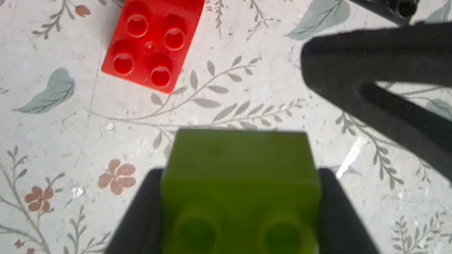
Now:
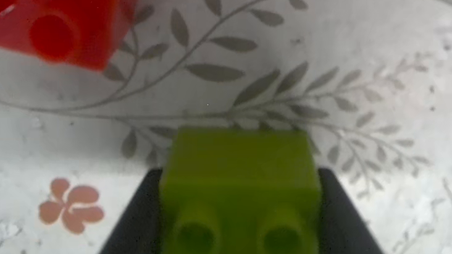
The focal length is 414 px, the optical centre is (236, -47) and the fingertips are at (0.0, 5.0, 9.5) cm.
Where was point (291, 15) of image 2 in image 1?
[245, 77]
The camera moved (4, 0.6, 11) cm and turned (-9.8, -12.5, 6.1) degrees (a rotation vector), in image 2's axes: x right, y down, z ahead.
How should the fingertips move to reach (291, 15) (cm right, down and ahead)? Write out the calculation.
Match in image 1: (245, 77)
Lens distortion: small
Without the rotation = (245, 77) rotated by (9.8, 12.5, -6.1) degrees = (345, -1)
Shift in x = 345 - 291 = 54 px
Pixels from centre = 345 - 236 = 109 px
Depth = (focal length × move right - pixels from centre × move ahead) / shift = (414 × 4 - 109 × 11) / 54 = (1656 - 1199) / 54 = 457 / 54 = 8.5 cm
Right of the camera = (x - centre x) × depth / focal length = (291 - 236) × 8.5 / 414 = 1.1 cm
Down from the camera = (y - centre y) × depth / focal length = (15 - (-47)) × 8.5 / 414 = 1.3 cm
Offset = (right, down, depth) - fingertips = (1.1, 1.3, 8.5) - (0.0, 5.0, 9.5) = (1.1, -3.7, -1.0) cm
Between the fingers? no
